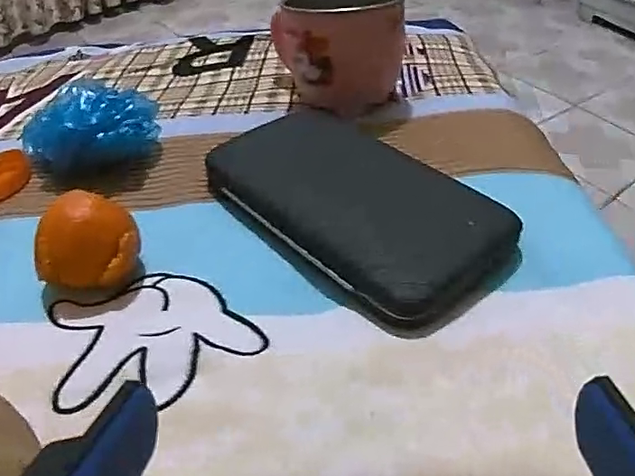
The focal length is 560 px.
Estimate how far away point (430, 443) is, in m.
0.170
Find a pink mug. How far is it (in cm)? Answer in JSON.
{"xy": [339, 37], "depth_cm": 30.7}
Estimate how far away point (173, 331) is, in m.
0.208
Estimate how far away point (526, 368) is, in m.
0.193
